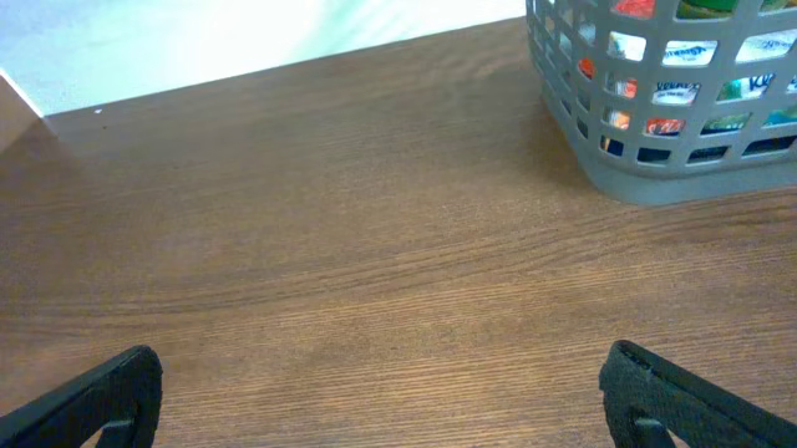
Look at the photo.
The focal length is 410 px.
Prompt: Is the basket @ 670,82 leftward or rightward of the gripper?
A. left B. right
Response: B

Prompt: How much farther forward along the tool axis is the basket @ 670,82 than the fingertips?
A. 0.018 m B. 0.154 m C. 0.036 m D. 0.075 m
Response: B

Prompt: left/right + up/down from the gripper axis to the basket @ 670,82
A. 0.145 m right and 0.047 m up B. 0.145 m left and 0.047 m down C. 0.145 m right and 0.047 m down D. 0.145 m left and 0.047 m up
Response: A

